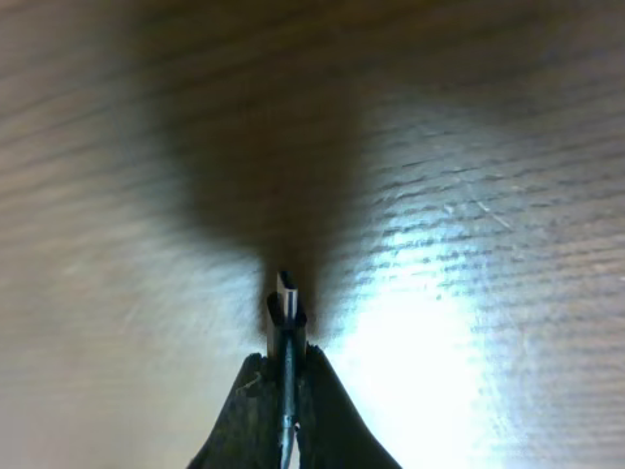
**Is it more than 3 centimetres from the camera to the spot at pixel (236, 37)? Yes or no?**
Yes.

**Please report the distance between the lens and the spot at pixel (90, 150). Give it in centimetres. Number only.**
8

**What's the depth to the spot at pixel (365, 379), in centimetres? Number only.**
11

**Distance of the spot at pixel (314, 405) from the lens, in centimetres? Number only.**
7

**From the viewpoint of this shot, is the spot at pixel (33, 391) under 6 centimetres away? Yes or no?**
No.

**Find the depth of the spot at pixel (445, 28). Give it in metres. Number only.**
0.06

